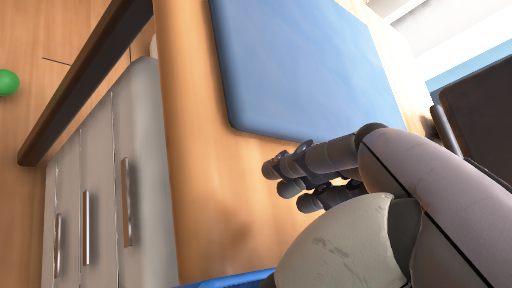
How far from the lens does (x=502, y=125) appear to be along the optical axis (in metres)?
0.43

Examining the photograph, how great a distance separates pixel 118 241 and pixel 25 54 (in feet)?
2.40

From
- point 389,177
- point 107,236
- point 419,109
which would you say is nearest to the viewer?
point 389,177

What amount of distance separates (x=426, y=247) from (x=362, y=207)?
1.6 cm

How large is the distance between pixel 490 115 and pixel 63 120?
70.4 cm

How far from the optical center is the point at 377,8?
1009 millimetres

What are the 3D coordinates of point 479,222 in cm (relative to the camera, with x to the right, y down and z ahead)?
(4.1, 1.4, 6.2)

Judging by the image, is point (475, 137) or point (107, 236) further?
point (107, 236)

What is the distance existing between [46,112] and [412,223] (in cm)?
72.1

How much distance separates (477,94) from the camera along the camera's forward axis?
1.480 ft

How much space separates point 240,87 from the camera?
23.0 cm

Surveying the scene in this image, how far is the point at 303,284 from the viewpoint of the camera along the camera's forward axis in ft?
0.27

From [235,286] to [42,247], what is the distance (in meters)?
0.79

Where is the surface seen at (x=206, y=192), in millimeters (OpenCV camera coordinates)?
(-29, 29, 200)

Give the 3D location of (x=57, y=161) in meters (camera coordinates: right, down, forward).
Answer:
(-0.437, 0.039, 0.744)

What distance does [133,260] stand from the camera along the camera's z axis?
43.7cm

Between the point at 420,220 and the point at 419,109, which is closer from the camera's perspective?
the point at 420,220

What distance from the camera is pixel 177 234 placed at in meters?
0.20

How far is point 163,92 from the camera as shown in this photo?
0.24 meters

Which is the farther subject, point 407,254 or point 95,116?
point 95,116

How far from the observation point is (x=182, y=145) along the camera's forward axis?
212mm

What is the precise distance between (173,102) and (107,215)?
0.36m

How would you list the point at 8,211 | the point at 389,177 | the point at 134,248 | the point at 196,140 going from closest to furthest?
the point at 389,177 < the point at 196,140 < the point at 134,248 < the point at 8,211
